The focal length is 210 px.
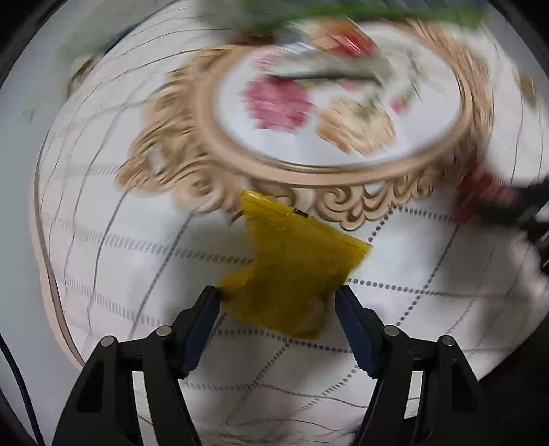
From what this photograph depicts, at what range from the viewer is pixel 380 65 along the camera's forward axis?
4.36 inches

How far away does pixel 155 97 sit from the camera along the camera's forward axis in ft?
0.41

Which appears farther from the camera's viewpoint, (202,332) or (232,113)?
(232,113)

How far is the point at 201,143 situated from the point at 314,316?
129 millimetres

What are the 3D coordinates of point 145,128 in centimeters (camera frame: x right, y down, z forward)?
(-10.1, -8.0, 12.6)

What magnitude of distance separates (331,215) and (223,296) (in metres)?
0.08

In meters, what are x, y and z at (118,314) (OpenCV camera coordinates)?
(-0.137, 0.071, 0.135)

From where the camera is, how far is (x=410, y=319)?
118 millimetres

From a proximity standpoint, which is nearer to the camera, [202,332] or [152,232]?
[202,332]

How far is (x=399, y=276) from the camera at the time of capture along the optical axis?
0.12 metres

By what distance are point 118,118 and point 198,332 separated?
0.19 meters

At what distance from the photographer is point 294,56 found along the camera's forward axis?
119 millimetres

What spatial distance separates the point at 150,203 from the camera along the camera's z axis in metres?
0.13

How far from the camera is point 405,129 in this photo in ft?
0.37

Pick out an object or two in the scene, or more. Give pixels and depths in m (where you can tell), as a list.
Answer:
- white quilted cover (428, 308): 0.116 m
- yellow snack packet (294, 268)
- red packet (480, 195)

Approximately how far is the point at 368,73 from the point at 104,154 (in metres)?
0.23

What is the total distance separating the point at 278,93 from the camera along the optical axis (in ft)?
0.40
